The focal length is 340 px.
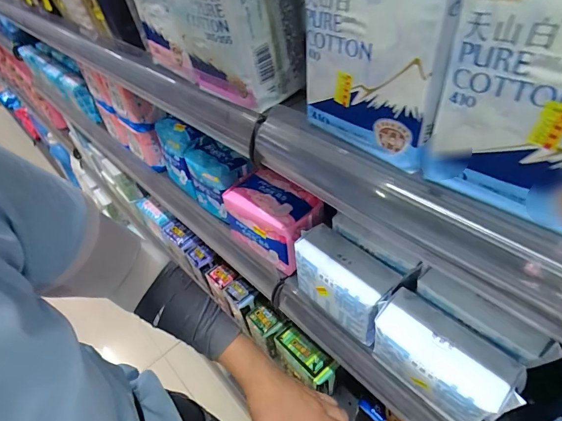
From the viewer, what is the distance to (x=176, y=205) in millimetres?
629

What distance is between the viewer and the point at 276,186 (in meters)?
0.466

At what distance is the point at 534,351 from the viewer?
0.947 ft

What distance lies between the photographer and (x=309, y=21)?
0.733 ft

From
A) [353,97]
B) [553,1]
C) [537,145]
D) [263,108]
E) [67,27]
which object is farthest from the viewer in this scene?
[67,27]

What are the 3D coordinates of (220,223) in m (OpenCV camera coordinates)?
(-0.097, 0.021, 0.547)

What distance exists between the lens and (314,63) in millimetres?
239

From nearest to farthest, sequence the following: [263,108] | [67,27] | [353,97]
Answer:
1. [353,97]
2. [263,108]
3. [67,27]

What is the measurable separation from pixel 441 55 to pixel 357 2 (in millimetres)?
57

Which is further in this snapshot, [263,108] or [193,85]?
[193,85]

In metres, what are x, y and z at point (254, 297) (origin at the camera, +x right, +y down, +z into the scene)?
(-0.053, 0.176, 0.687)

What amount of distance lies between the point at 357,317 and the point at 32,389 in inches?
10.87

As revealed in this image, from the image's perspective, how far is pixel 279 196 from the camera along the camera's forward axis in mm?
446

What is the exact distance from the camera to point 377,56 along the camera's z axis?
19.7 centimetres

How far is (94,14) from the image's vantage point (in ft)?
1.504

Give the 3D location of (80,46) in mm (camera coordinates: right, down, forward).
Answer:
(-351, -286, 597)

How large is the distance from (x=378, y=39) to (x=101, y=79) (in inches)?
22.84

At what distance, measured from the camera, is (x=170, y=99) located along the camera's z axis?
40.7cm

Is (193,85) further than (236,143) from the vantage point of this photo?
Yes

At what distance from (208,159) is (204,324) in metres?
0.253

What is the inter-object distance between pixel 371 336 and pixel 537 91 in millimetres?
303

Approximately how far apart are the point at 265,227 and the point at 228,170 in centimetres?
11.6

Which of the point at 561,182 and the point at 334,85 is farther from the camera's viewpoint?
the point at 334,85
